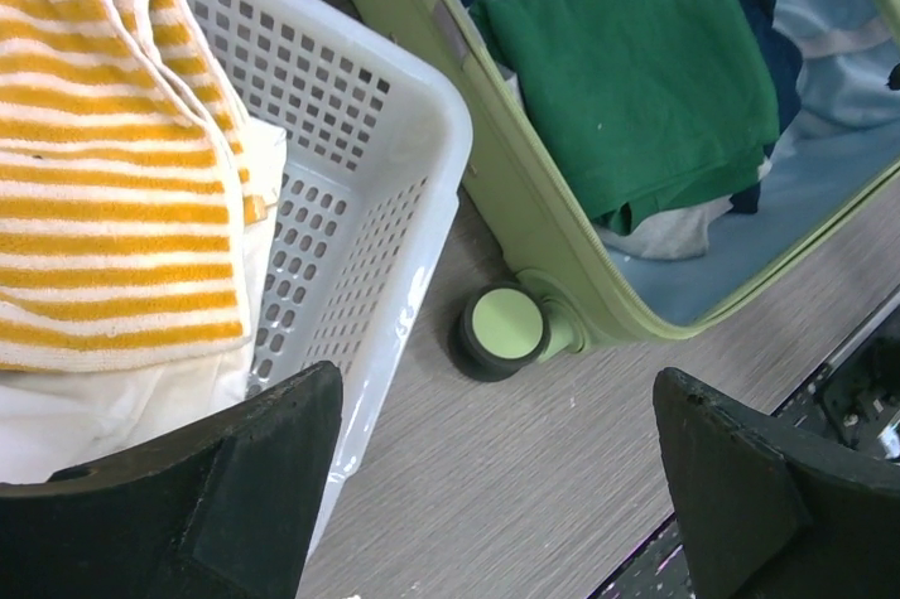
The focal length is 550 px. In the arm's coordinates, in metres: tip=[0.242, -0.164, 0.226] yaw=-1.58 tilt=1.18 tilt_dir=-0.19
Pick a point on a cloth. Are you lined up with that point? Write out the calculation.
Cloth: at (53, 421)
Where the gripper would land, going straight down: (368, 419)
Offset right in the image ≈ -0.144 m
Offset up in the image ≈ -0.007 m
Image right, in the arm's axes = (cos(yaw), sin(yaw)) = (cos(-1.58), sin(-1.58)) = (-0.009, -1.000)
Image up, in the arm's axes = (-sin(yaw), cos(yaw)) = (1.000, -0.009)
Move = offset right × image right + offset up × image up = -0.144 × (-0.009, -1.000) + (-0.007) × (1.000, -0.009) = (-0.006, 0.144) m
New position = tip + move = (0.242, -0.164) + (-0.006, 0.144) = (0.236, -0.020) m
Length of the move = √((-0.006)² + 0.144²) = 0.144 m
Lined up (within 0.02 m)? 0.144 ≥ 0.02, so no
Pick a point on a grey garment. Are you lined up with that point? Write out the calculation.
Grey garment: at (670, 236)
Where the gripper would land, going straight down: (368, 419)
Offset right in the image ≈ 0.217 m
Offset up in the image ≈ 0.142 m
Image right, in the arm's axes = (cos(yaw), sin(yaw)) = (cos(-1.58), sin(-1.58)) = (-0.009, -1.000)
Image up, in the arm's axes = (-sin(yaw), cos(yaw)) = (1.000, -0.009)
Move = offset right × image right + offset up × image up = 0.217 × (-0.009, -1.000) + 0.142 × (1.000, -0.009) = (0.140, -0.218) m
New position = tip + move = (0.242, -0.164) + (0.140, -0.218) = (0.382, -0.382) m
Length of the move = √(0.140² + (-0.218)²) = 0.259 m
Lined up (within 0.02 m)? 0.259 ≥ 0.02, so no
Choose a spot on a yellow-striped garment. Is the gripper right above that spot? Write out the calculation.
Yellow-striped garment: at (112, 204)
Where the gripper would land, going straight down: (368, 419)
Offset right in the image ≈ -0.136 m
Offset up in the image ≈ 0.094 m
Image right, in the arm's axes = (cos(yaw), sin(yaw)) = (cos(-1.58), sin(-1.58)) = (-0.009, -1.000)
Image up, in the arm's axes = (-sin(yaw), cos(yaw)) = (1.000, -0.009)
Move = offset right × image right + offset up × image up = -0.136 × (-0.009, -1.000) + 0.094 × (1.000, -0.009) = (0.095, 0.135) m
New position = tip + move = (0.242, -0.164) + (0.095, 0.135) = (0.337, -0.029) m
Length of the move = √(0.095² + 0.135²) = 0.165 m
Lined up (within 0.02 m)? 0.165 ≥ 0.02, so no
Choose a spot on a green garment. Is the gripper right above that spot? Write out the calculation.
Green garment: at (644, 72)
Where the gripper would land, going straight down: (368, 419)
Offset right in the image ≈ 0.158 m
Offset up in the image ≈ 0.233 m
Image right, in the arm's axes = (cos(yaw), sin(yaw)) = (cos(-1.58), sin(-1.58)) = (-0.009, -1.000)
Image up, in the arm's axes = (-sin(yaw), cos(yaw)) = (1.000, -0.009)
Move = offset right × image right + offset up × image up = 0.158 × (-0.009, -1.000) + 0.233 × (1.000, -0.009) = (0.232, -0.160) m
New position = tip + move = (0.242, -0.164) + (0.232, -0.160) = (0.474, -0.324) m
Length of the move = √(0.232² + (-0.160)²) = 0.282 m
Lined up (within 0.02 m)? 0.282 ≥ 0.02, so no
